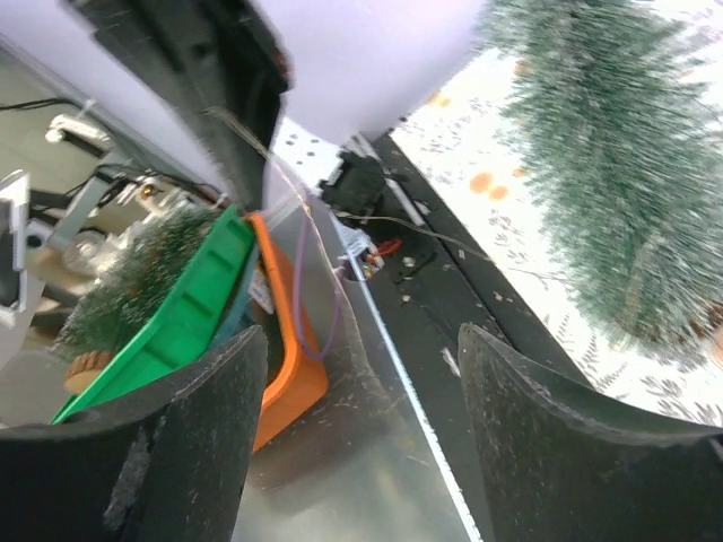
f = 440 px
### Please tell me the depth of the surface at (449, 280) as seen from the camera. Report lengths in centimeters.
56.8 centimeters

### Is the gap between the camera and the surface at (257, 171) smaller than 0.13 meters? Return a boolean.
False

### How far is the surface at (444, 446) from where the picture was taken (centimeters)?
46.3 centimeters

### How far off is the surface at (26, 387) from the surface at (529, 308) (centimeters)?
205.9 centimeters

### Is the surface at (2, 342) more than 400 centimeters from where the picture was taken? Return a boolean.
False

